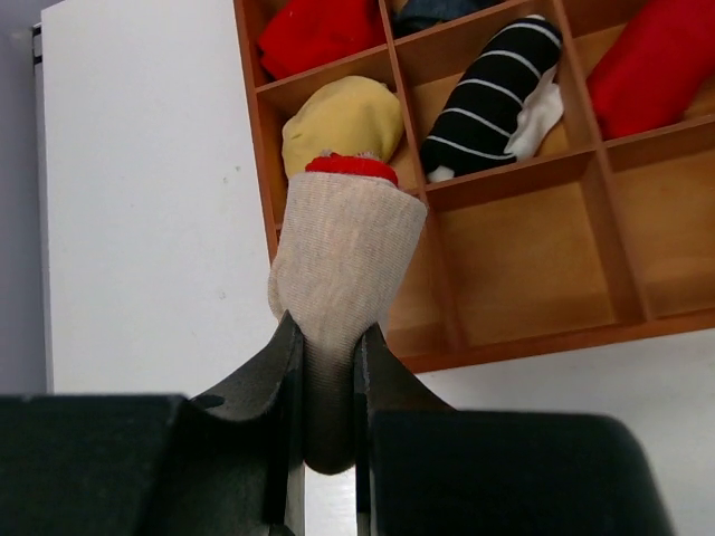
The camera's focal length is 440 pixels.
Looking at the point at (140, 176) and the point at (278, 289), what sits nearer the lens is the point at (278, 289).
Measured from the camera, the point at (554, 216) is 24.3 cm away.
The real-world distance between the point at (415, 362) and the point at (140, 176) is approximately 25.5 cm.
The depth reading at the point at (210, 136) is 31.9 cm.
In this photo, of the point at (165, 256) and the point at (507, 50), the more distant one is the point at (165, 256).
